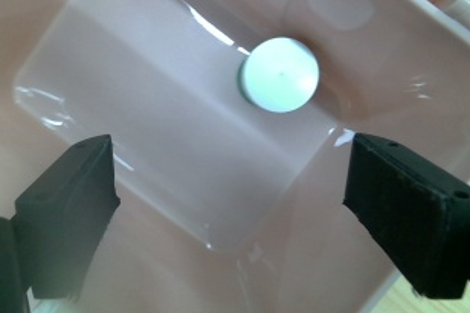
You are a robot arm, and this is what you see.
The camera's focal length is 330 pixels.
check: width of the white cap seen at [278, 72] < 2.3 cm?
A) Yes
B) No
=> B) No
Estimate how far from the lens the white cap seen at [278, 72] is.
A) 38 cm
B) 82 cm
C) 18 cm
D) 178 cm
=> C) 18 cm
